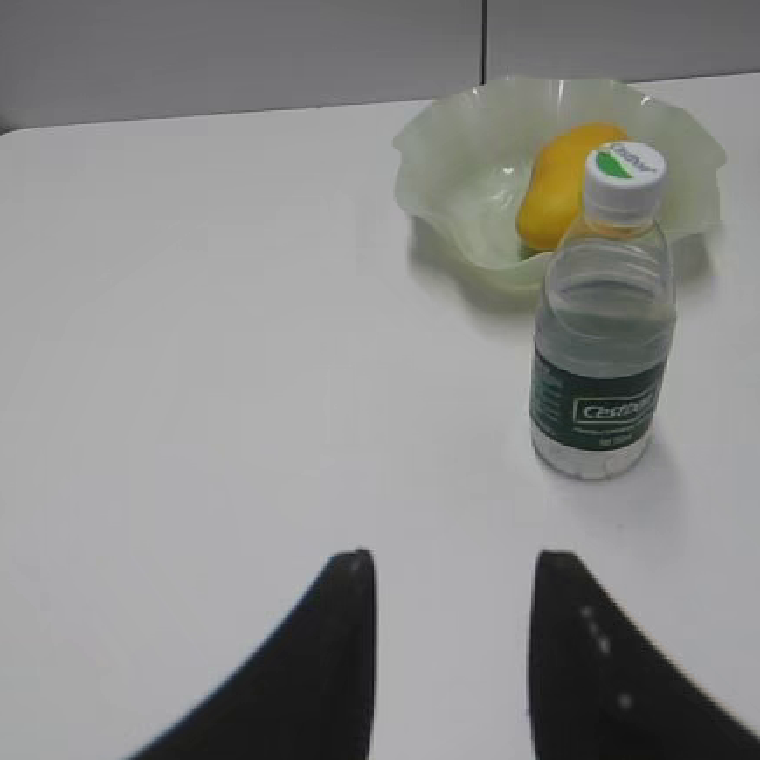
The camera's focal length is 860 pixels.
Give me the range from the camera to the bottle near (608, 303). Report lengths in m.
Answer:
0.357 meters
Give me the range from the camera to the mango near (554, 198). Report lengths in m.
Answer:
0.527 meters
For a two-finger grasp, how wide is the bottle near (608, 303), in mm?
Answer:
58 millimeters
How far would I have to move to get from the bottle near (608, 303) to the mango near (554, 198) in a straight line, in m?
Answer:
0.188 meters
